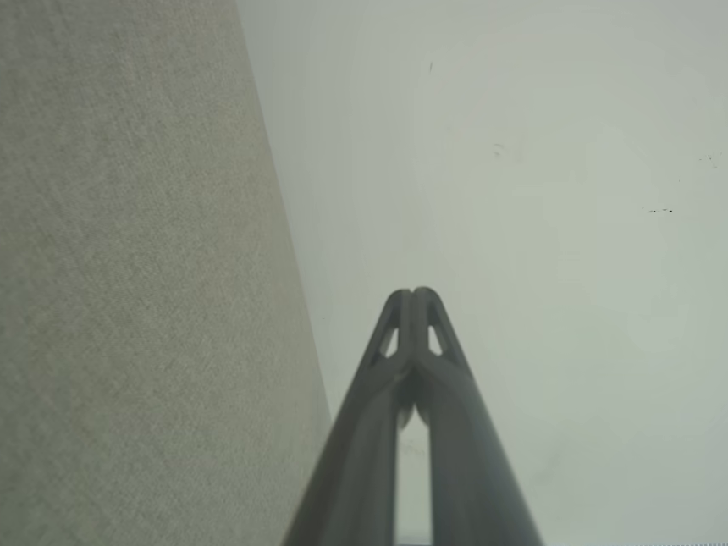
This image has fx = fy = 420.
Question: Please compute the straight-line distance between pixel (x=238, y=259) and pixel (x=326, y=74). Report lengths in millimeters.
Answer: 334 mm

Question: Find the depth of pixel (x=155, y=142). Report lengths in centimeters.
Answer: 22.7 cm

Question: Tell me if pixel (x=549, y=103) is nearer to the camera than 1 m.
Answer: Yes

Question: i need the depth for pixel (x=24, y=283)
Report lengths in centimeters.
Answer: 16.1 cm

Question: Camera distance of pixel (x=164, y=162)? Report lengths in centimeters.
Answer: 23.4 cm

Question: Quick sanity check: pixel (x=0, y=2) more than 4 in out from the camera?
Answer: Yes

